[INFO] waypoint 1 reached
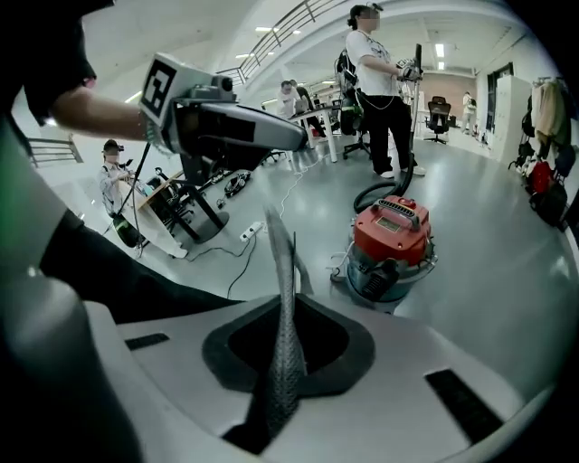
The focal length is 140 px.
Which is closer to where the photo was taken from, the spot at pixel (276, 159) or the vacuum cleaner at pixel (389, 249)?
the vacuum cleaner at pixel (389, 249)
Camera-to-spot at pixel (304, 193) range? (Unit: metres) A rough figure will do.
about 1.5 meters
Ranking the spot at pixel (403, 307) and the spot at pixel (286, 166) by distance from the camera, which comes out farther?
the spot at pixel (286, 166)
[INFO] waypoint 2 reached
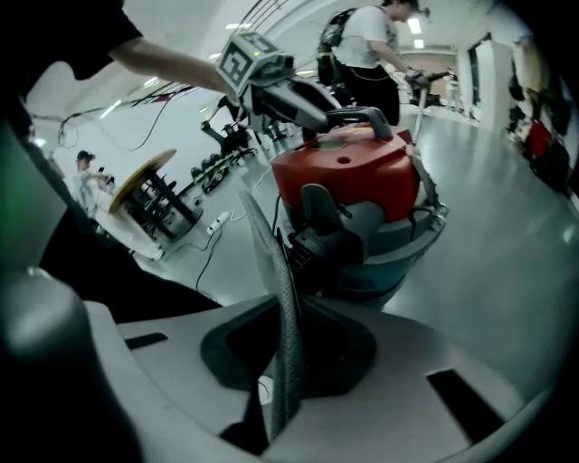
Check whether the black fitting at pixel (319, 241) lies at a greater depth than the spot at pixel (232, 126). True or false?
false
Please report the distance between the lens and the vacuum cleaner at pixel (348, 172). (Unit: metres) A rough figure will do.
about 0.1 meters
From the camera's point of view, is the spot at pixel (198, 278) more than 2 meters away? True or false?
false
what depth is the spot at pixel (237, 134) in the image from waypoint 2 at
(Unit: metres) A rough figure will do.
about 2.3 meters
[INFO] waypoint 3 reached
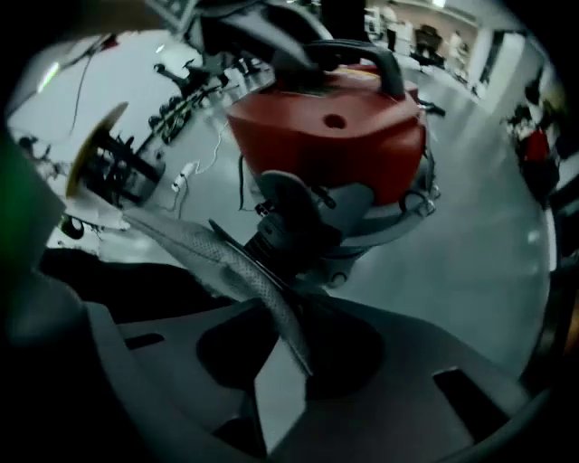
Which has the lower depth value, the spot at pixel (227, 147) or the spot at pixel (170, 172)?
the spot at pixel (227, 147)
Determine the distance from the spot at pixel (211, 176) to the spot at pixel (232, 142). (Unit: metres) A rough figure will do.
about 0.3 meters
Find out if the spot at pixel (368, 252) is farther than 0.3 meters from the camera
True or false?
true
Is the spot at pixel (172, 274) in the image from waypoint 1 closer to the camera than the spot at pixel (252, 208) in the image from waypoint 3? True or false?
false
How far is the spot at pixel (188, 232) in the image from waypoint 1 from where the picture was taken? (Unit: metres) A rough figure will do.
about 1.5 meters
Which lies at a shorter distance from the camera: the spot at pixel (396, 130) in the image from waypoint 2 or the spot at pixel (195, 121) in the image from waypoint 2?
the spot at pixel (396, 130) in the image from waypoint 2
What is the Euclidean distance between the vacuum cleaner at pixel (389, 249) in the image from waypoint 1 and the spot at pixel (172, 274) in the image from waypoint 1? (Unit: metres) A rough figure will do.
about 1.9 meters
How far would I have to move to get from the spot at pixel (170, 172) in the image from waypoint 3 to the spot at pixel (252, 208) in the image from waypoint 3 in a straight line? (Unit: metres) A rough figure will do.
about 1.1 meters
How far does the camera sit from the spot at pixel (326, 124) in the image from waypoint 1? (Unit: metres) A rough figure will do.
about 1.5 meters
